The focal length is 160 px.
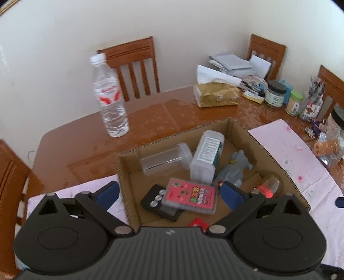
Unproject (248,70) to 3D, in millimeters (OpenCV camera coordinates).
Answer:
(573, -542, 982)

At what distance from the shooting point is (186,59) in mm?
1134

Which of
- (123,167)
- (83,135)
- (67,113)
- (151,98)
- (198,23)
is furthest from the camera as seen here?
(67,113)

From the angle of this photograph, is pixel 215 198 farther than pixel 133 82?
No

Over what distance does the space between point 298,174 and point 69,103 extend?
52.98 inches

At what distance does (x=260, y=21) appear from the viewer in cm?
89.9

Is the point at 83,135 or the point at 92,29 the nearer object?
the point at 83,135

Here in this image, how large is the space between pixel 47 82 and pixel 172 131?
1.060 m

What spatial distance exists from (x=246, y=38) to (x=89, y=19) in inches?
51.94

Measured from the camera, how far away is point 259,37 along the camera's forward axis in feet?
3.205

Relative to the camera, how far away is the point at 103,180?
0.319 metres

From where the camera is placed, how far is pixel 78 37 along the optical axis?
2.421 feet

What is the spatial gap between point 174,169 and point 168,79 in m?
1.061

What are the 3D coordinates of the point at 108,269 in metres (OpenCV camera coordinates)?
(-0.020, 0.039, 0.037)

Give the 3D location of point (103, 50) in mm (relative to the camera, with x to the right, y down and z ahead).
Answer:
(-430, -607, 831)

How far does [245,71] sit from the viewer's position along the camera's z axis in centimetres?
97.3

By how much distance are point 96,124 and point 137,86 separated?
0.712m

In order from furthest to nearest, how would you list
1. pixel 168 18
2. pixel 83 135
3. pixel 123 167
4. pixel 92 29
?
pixel 168 18
pixel 92 29
pixel 83 135
pixel 123 167

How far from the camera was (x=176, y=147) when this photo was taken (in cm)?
29.3

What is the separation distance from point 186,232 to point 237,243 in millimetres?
21

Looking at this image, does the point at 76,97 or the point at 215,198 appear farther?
the point at 76,97

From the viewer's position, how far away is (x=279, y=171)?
0.222 meters

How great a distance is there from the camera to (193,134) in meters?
0.310
